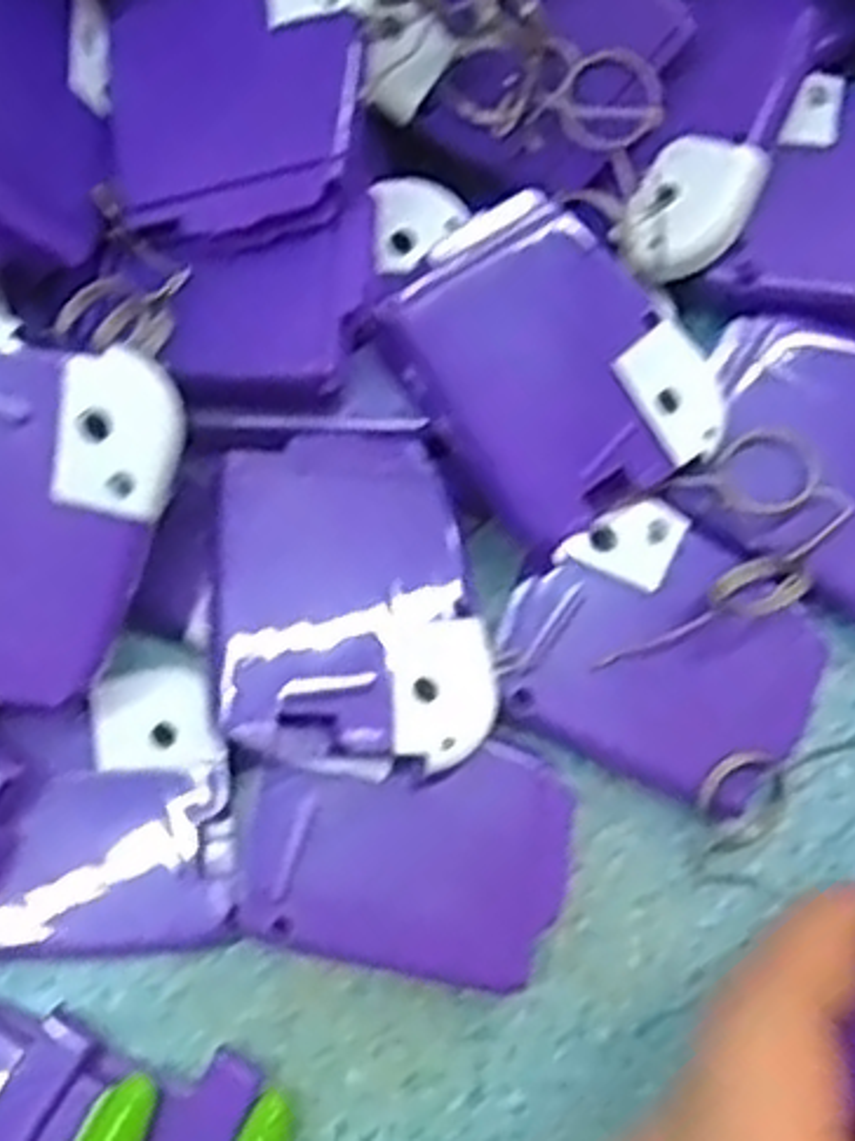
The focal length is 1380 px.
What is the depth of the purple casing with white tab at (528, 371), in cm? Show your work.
Opposite edges: (458, 228), (645, 489)
Real size ≈ 6.2 cm
Size in the image = √((645 − 458)² + (489 − 228)²) = 321 px
Depth = focal length × real size ÷ size in the image = 1380 × 6.2 ÷ 321 = 26.7 cm
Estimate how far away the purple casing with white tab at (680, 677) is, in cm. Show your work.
Opposite edges: (533, 573), (784, 758)
Real size ≈ 6.1 cm
Size in the image = √((784 − 533)² + (758 − 573)²) = 312 px
Depth = focal length × real size ÷ size in the image = 1380 × 6.1 ÷ 312 = 27.0 cm
